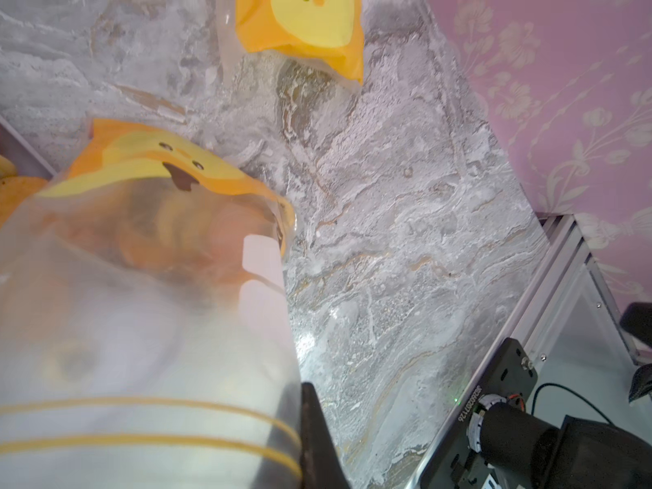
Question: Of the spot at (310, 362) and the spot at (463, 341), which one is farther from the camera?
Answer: spot at (463, 341)

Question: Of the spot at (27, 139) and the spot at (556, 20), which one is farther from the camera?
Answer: spot at (556, 20)

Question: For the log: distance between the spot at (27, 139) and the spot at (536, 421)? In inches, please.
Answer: 19.0

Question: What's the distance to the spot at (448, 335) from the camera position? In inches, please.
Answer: 12.8

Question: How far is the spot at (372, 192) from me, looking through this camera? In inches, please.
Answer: 11.2

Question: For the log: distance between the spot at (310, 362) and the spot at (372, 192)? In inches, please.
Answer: 6.5

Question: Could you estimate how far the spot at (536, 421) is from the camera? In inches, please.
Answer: 11.7

